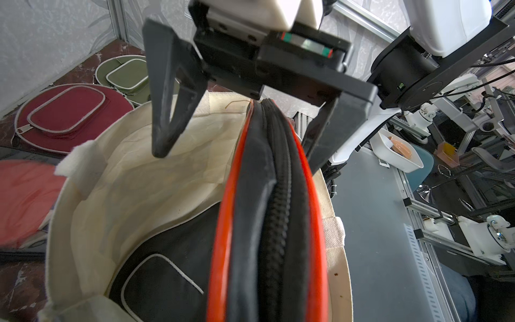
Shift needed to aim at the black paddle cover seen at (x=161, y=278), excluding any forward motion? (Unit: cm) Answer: 16.6 centimeters left, then 22.7 centimeters down
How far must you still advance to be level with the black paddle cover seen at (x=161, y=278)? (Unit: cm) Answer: 13.1 centimeters
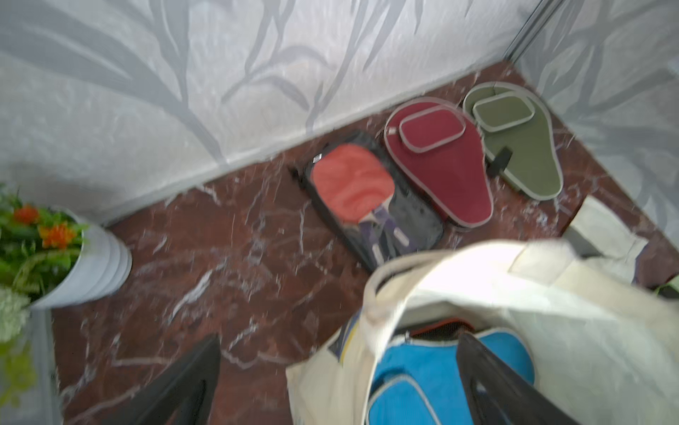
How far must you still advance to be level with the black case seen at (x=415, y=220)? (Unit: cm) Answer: 33.1 centimeters
